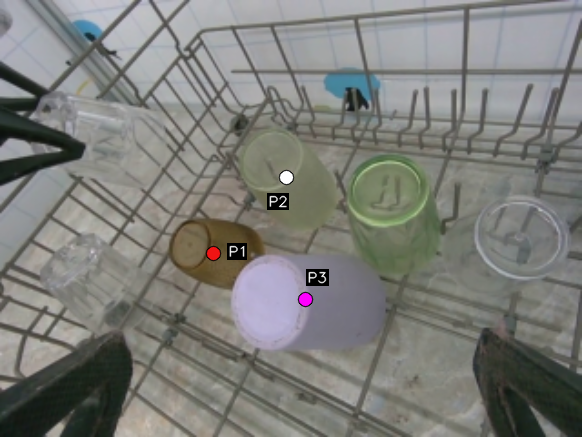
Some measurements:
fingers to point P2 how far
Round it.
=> 23 cm
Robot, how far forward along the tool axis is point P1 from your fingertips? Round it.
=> 21 cm
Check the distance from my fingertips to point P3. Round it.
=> 13 cm
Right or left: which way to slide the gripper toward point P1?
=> Left
